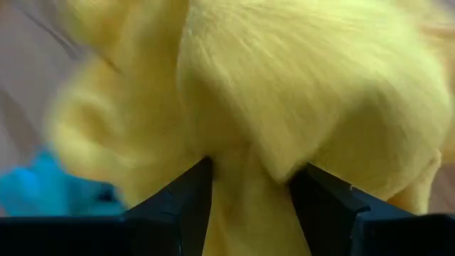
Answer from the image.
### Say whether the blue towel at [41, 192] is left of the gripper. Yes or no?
Yes

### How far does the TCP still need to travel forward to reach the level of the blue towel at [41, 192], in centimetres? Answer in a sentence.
The fingertips would come level with the blue towel at [41, 192] after a forward move of 6.0cm.

